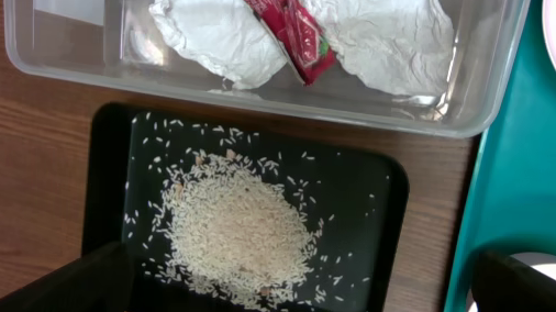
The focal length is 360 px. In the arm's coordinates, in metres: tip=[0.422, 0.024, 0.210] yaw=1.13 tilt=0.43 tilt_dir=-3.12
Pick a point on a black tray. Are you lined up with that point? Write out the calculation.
Black tray: pixel (355, 174)
Spot straight below the gripper: (352, 157)
Gap right in the picture ≈ 0.002 m
Gap up in the picture ≈ -0.013 m
Picture right, in the arm's axes = (cos(yaw), sin(yaw)) = (cos(1.13), sin(1.13)) = (0.427, 0.904)
Picture up, in the arm's axes = (-sin(yaw), cos(yaw)) = (-0.904, 0.427)
Move = gap right * picture right + gap up * picture up = 0.002 * (0.427, 0.904) + (-0.013) * (-0.904, 0.427) = (0.013, -0.004) m
Target = tip + move = (0.422, 0.024) + (0.013, -0.004) = (0.435, 0.020) m
Distance to move = sqrt(0.013^2 + (-0.004)^2) = 0.014 m
Lined up (within 0.02 m)? 0.014 < 0.02, so yes
